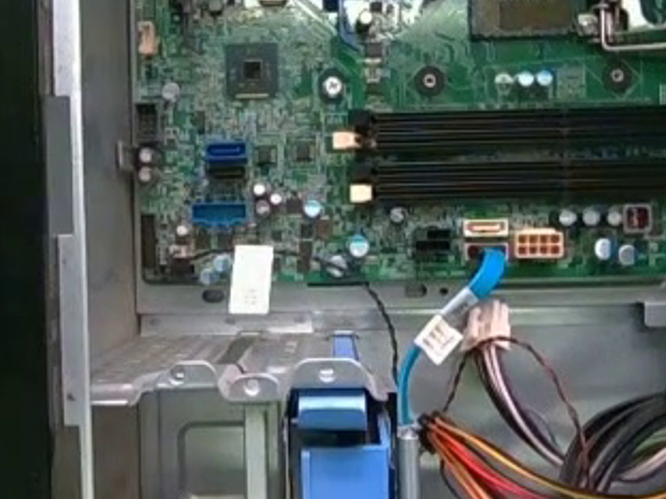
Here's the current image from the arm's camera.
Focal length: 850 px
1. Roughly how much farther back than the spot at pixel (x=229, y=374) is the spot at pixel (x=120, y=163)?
About 11.1 centimeters.
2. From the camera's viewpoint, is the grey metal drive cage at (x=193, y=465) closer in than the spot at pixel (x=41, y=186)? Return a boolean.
False
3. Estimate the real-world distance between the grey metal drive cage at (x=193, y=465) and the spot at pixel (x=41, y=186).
About 20.1 centimeters.
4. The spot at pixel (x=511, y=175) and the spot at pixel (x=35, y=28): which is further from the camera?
The spot at pixel (x=511, y=175).
